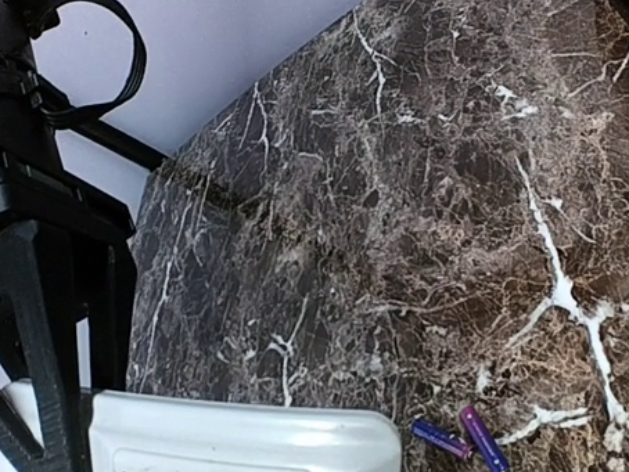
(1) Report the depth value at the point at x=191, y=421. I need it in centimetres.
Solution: The camera is 11.5 cm from the point at x=191, y=421.
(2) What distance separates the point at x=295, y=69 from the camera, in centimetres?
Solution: Looks like 56.7 cm.
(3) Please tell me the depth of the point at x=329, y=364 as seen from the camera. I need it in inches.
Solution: Depth: 13.4 in.
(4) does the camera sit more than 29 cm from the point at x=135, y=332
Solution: yes
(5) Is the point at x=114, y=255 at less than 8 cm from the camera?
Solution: no
